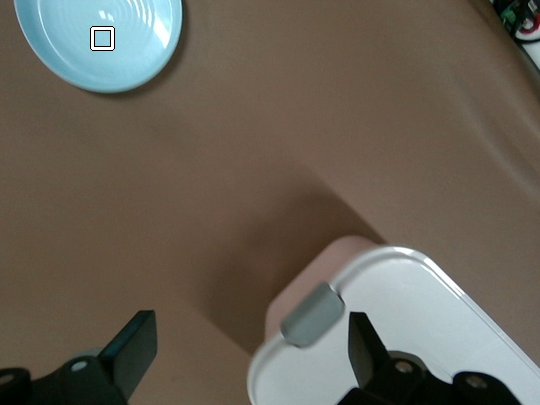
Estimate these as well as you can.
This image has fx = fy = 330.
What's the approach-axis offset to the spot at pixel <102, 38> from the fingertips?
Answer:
Approx. 24.7 centimetres.
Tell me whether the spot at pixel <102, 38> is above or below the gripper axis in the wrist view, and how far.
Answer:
24.3 centimetres up.
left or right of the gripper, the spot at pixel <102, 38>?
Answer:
Left.
